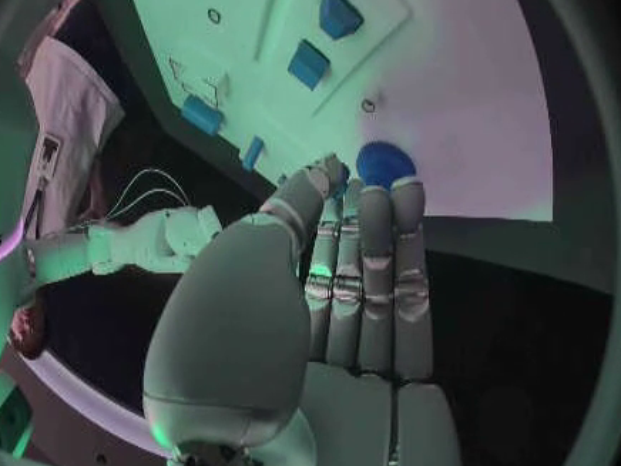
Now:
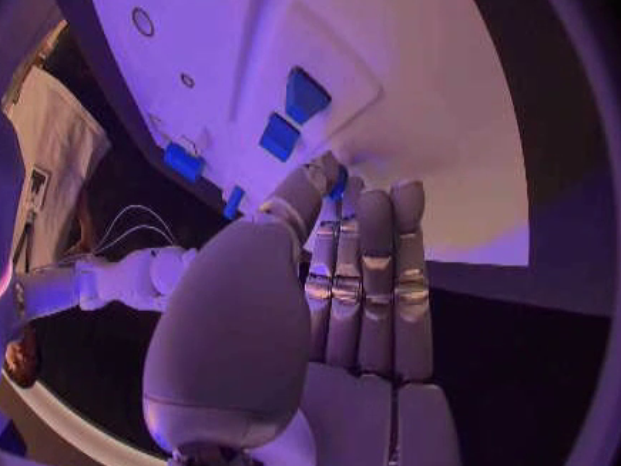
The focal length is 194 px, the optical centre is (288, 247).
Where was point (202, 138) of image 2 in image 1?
[224, 83]
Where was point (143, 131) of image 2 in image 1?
[159, 91]
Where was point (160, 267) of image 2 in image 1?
[175, 227]
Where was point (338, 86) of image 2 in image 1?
[370, 7]
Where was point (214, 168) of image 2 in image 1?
[232, 122]
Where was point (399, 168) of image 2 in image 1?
[427, 103]
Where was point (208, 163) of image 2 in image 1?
[226, 116]
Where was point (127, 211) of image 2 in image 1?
[141, 176]
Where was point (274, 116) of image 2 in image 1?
[303, 43]
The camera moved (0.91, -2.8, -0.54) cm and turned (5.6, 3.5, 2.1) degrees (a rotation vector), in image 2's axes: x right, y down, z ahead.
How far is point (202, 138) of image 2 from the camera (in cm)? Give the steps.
Same point in image 1: (224, 83)
Lens distortion: too large to triangulate
Depth ≈ 19.3 cm
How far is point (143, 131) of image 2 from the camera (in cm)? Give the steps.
Same point in image 1: (159, 91)
Lens distortion: too large to triangulate
Depth ≈ 33.4 cm
